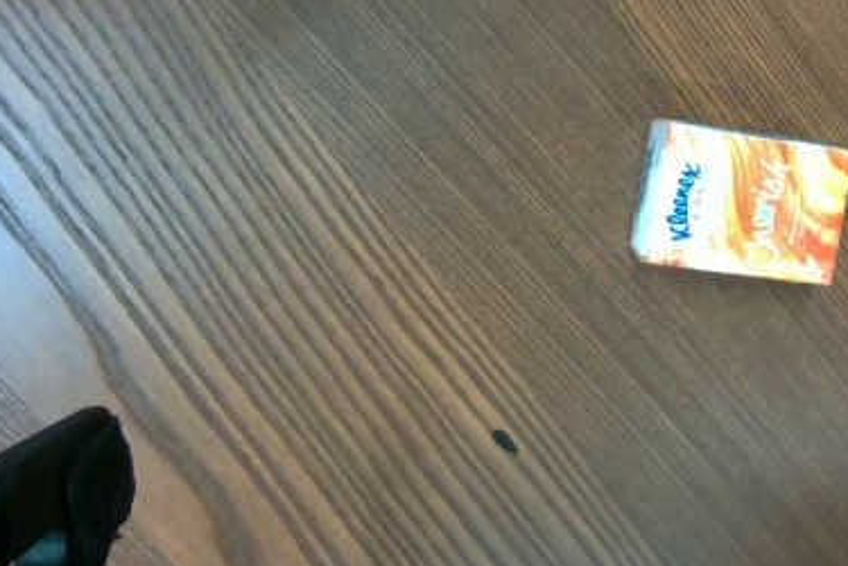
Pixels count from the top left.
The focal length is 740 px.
Query: I need the width of the orange tissue pack.
1. 0.092 m
2. 0.050 m
3. 0.027 m
4. 0.015 m
Result: 2
Query: Before I go further, how long is the orange tissue pack?
1. 0.042 m
2. 0.073 m
3. 0.128 m
Result: 2
